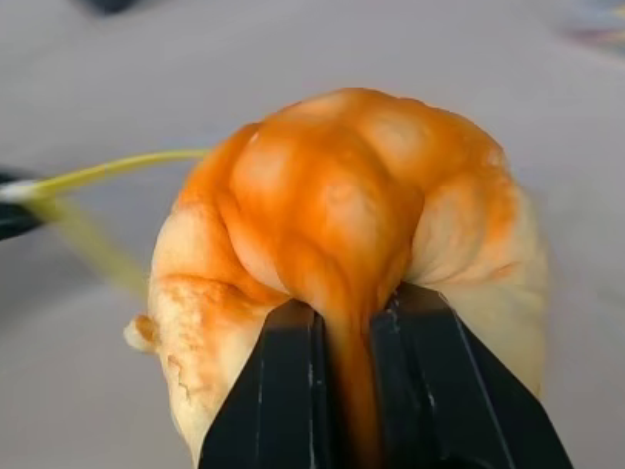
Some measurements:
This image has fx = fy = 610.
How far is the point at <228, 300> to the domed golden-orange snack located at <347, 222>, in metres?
0.026 metres
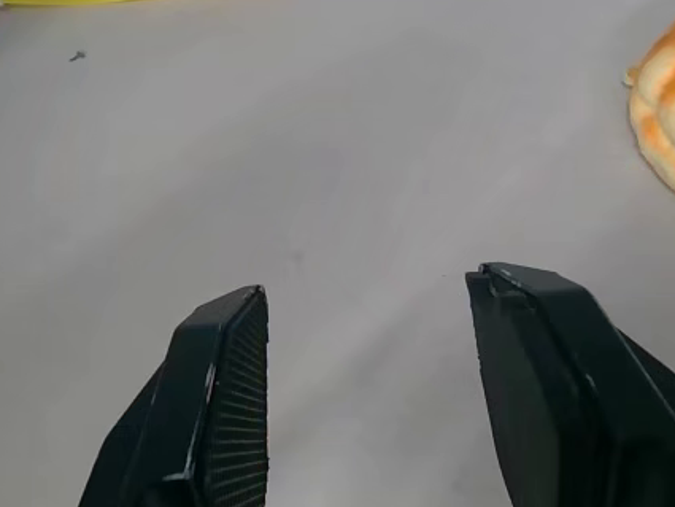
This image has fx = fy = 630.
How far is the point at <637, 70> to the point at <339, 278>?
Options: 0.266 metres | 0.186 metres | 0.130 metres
0.130 metres
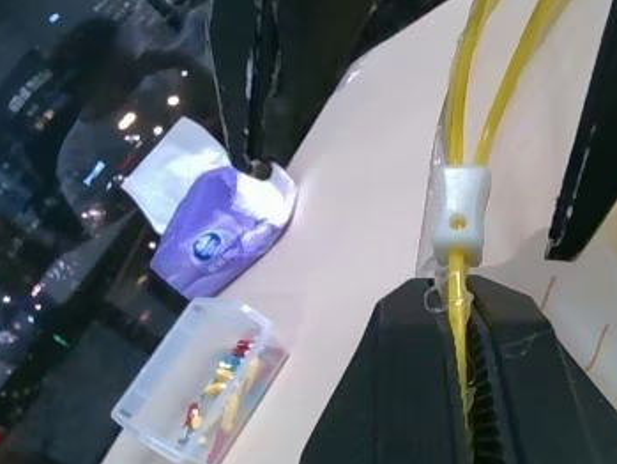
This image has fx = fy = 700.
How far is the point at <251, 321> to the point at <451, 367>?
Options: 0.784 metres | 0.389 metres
0.389 metres
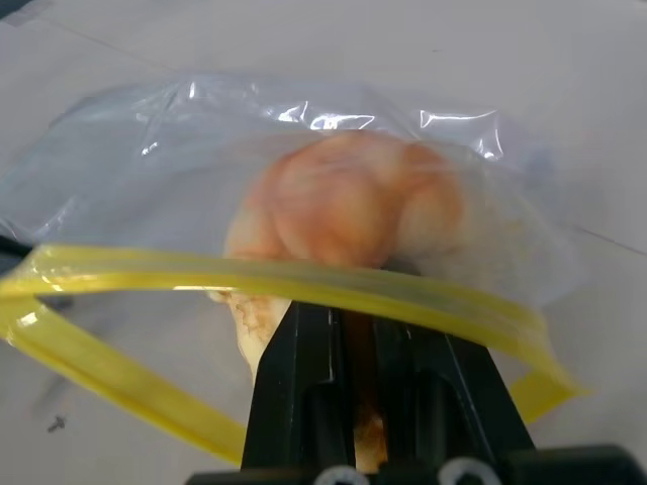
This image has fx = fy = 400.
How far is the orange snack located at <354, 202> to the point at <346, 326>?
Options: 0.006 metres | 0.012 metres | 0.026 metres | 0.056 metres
0.026 metres
